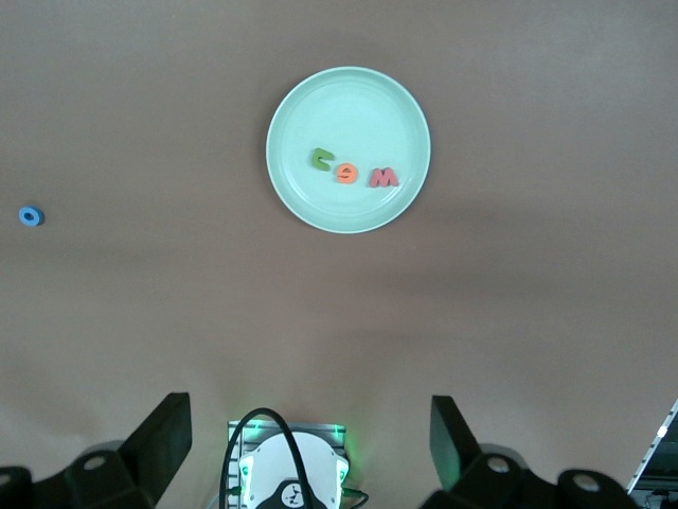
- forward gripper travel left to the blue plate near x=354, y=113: 35.6 cm
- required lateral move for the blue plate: right
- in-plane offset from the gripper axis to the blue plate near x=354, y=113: 3.0 cm to the right, 19.2 cm up
